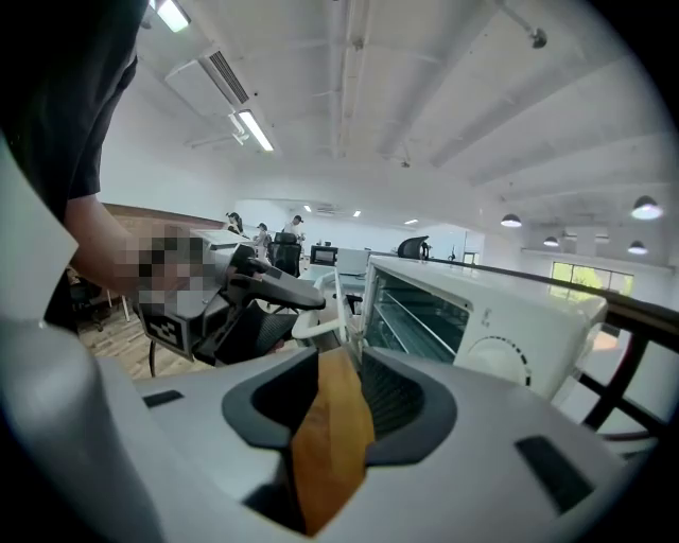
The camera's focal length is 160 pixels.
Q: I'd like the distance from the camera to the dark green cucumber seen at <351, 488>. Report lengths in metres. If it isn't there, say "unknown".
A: unknown
